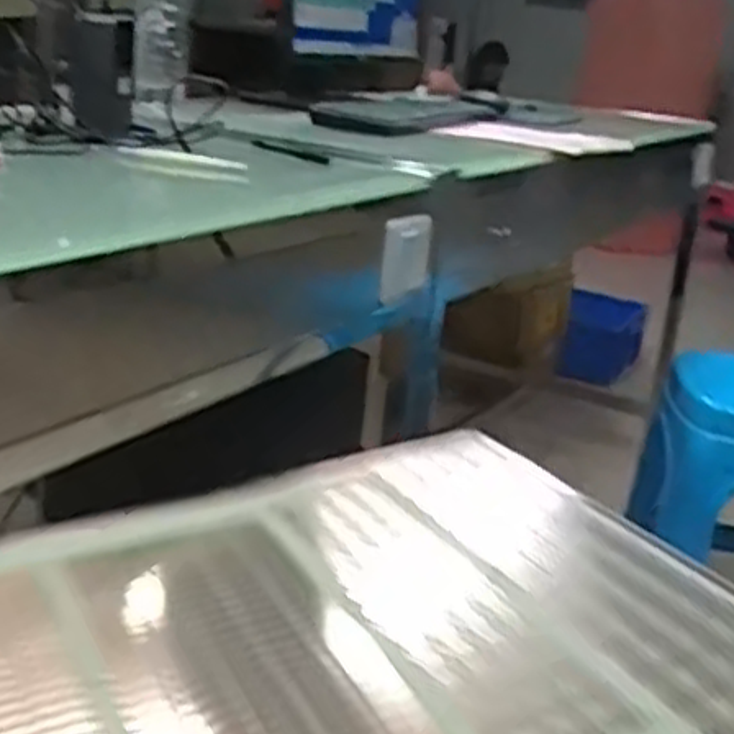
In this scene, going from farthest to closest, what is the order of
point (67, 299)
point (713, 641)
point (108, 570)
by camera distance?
point (67, 299) > point (108, 570) > point (713, 641)

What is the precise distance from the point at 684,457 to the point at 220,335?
2.593ft

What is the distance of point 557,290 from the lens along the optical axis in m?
2.562

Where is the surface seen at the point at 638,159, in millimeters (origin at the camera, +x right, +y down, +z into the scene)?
(637, -488, 2419)

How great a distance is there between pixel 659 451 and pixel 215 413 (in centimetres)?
83.6

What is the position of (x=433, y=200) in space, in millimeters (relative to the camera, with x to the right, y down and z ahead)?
(73, -183, 1129)

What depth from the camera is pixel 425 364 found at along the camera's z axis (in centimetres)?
129.6

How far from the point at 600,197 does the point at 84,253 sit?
6.186 feet

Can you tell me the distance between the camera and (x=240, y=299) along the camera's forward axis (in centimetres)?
86.2

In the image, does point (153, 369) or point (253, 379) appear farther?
point (253, 379)

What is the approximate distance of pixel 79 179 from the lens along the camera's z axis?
93.4 cm

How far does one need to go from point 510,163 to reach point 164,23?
55.3cm

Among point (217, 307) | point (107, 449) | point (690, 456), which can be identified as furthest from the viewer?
point (690, 456)

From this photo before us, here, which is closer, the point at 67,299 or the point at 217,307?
the point at 67,299

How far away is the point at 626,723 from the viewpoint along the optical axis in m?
0.411

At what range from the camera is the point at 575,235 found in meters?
2.439

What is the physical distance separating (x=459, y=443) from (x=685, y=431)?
83.8 cm

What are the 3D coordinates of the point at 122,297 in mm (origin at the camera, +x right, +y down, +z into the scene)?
(-176, -50, 738)

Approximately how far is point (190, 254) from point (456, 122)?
886 mm

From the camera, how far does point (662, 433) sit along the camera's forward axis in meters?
1.502

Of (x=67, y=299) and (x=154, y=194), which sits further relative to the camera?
(x=154, y=194)

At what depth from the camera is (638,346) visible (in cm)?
282.1

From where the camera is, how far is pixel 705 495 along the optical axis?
1.381m
